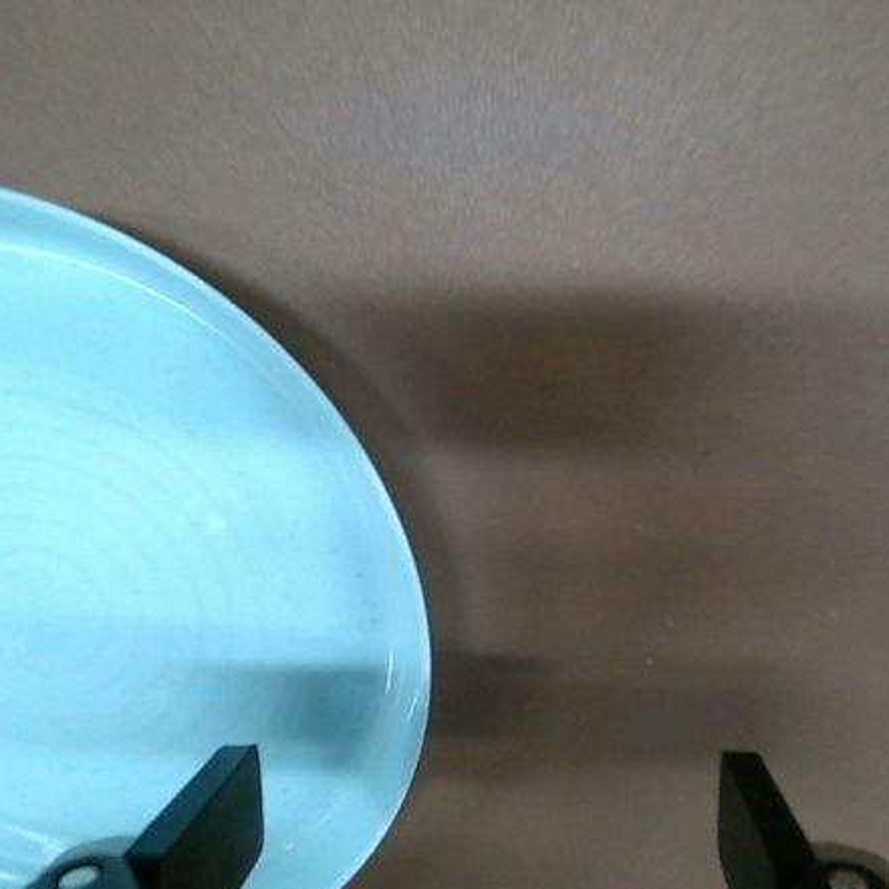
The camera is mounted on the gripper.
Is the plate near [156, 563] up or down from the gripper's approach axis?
up

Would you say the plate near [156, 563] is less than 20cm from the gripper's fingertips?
yes

